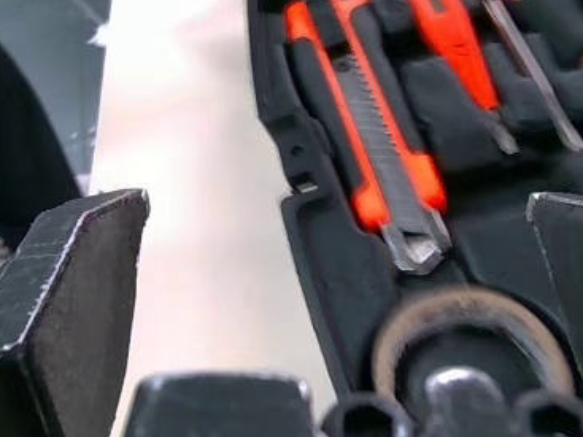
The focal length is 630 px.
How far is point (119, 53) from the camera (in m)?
0.303
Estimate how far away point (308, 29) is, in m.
0.250
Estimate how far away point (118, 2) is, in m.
0.325
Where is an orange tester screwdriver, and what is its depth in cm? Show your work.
Location: (445, 27)
Opposite edges: (438, 54), (475, 39)
Span in pixels = √((475 - 438)² + (54 - 39)²) = 40 px
Real span ≈ 1.4 cm
Depth = focal length · real span / span in pixels = 630 · 1.4 / 40 = 22.1 cm
